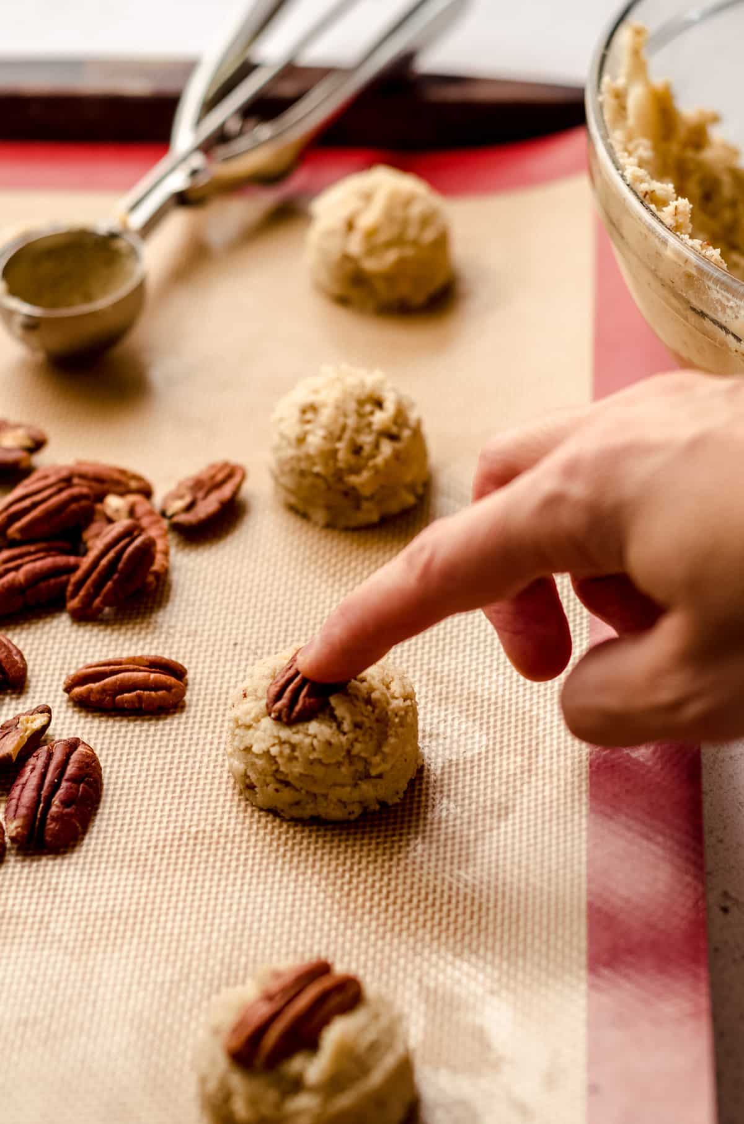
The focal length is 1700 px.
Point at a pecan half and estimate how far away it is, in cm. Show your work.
Pixel: (291, 1015)
Endpoints: (230, 1057), (353, 976)
Apparent size = √((353 - 230)² + (1057 - 976)²) = 147 px
Physical size ≈ 2.9 cm
Depth = focal length · physical size / apparent size = 1700 · 2.9 / 147 = 33.5 cm
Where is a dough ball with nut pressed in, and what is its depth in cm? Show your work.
Pixel: (326, 747)
Endpoints: (227, 755), (416, 737)
Apparent size = √((416 - 227)² + (755 - 737)²) = 190 px
Physical size ≈ 4.3 cm
Depth = focal length · physical size / apparent size = 1700 · 4.3 / 190 = 38.5 cm
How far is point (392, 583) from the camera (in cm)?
34.3
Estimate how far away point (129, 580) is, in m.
0.44
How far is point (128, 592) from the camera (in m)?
0.44
